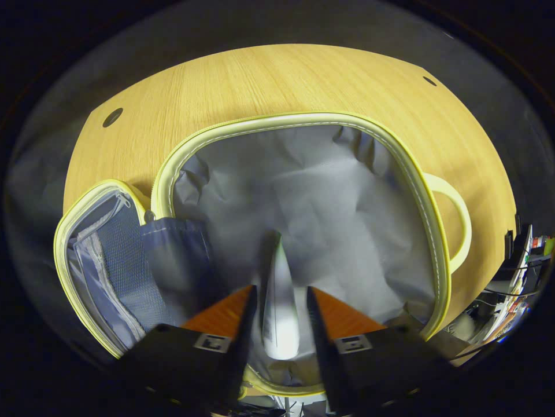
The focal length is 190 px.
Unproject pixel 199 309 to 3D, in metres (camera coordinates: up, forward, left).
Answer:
(-0.088, 0.114, 0.061)

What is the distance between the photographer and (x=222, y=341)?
6.3cm

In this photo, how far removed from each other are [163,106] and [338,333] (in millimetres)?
406

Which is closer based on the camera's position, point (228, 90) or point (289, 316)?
point (289, 316)

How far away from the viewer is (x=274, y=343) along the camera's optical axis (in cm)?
9.9

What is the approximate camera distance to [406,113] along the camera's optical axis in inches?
9.79

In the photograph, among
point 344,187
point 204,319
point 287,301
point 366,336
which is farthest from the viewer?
point 344,187

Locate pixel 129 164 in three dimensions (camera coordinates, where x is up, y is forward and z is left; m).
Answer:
(0.079, 0.214, 0.234)

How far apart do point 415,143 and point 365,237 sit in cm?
22.1

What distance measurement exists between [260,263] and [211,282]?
0.052 m

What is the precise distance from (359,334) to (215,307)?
0.090m

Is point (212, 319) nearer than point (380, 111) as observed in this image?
Yes

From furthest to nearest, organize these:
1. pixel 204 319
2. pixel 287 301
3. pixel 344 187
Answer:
pixel 344 187
pixel 287 301
pixel 204 319

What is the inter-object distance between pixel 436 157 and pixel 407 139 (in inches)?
2.91

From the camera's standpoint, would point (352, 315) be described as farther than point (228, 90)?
No

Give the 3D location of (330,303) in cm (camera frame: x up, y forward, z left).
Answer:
(-7.6, 11.1, -3.7)

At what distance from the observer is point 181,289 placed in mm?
115

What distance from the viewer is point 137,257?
159 mm

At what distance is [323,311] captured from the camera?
0.329 ft

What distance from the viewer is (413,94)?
26.5 cm

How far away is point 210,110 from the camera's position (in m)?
0.236

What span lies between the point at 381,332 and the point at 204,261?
14.9cm

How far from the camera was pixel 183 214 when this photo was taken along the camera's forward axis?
0.518 feet
